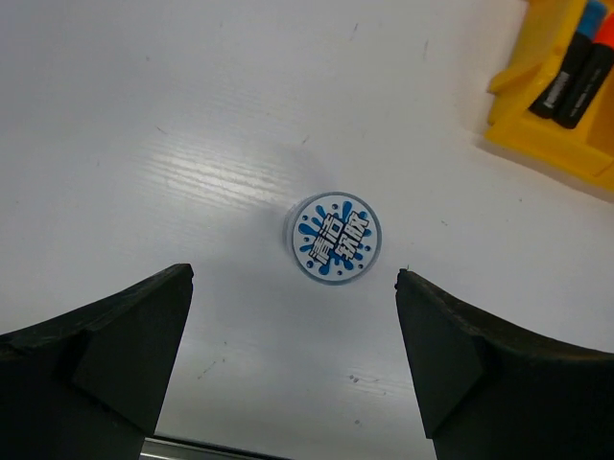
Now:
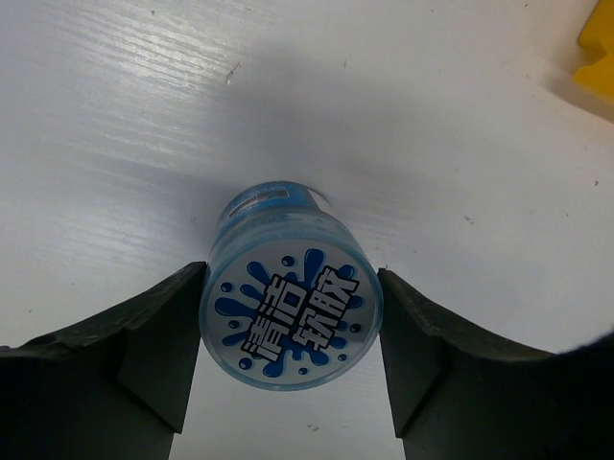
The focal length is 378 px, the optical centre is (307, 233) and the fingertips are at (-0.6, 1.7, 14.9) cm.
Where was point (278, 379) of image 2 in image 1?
[326, 277]
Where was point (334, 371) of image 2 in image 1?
[356, 275]
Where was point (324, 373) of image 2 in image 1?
[350, 276]
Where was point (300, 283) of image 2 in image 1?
[340, 219]
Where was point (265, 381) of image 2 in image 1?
[319, 277]
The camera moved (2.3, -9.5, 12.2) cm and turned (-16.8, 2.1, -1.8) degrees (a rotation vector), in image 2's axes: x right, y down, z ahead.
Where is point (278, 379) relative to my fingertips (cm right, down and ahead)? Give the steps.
Match in image 1: (326, 277)
Lens distortion: small
Without the rotation = (326, 277) rotated by (16.8, -2.1, 1.8) degrees = (313, 166)
Disparity in y = 166 - 379 = -213 px
Pixels from centre = 166 - 233 = -67 px
Depth = (focal length * move down - pixels from centre * move ahead) / disparity = (378 * (-9.5) - (-67) * 12.2) / (-213) = (-3591 - (-817.4)) / (-213) = -2773.6 / (-213) = 13.0 cm
Right of the camera = (x - centre x) * depth / focal length = (278 - 307) * 13.0 / 378 = -1.0 cm
Down from the camera = (y - centre y) * depth / focal length = (379 - 233) * 13.0 / 378 = 5.0 cm
From the fingertips = (right, down, depth) - fingertips = (-1.0, 5.0, 13.0) - (-0.6, 1.7, 14.9) = (-0.4, 3.3, -1.9) cm
If I closed now, would that point be between the fingertips? maybe
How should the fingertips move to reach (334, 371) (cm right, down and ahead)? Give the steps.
Match in image 1: (356, 275)
Lens distortion: small
Without the rotation = (356, 275) rotated by (16.8, -2.1, 1.8) degrees = (343, 165)
Disparity in y = 165 - 371 = -206 px
Pixels from centre = 165 - 233 = -68 px
Depth = (focal length * move down - pixels from centre * move ahead) / disparity = (378 * (-9.5) - (-68) * 12.2) / (-206) = (-3591 - (-829.6)) / (-206) = -2761.4 / (-206) = 13.4 cm
Right of the camera = (x - centre x) * depth / focal length = (334 - 307) * 13.4 / 378 = 1.0 cm
Down from the camera = (y - centre y) * depth / focal length = (371 - 233) * 13.4 / 378 = 4.9 cm
From the fingertips = (right, down, depth) - fingertips = (1.0, 4.9, 13.4) - (-0.6, 1.7, 14.9) = (1.6, 3.2, -1.5) cm
If I closed now, would that point be between the fingertips? maybe
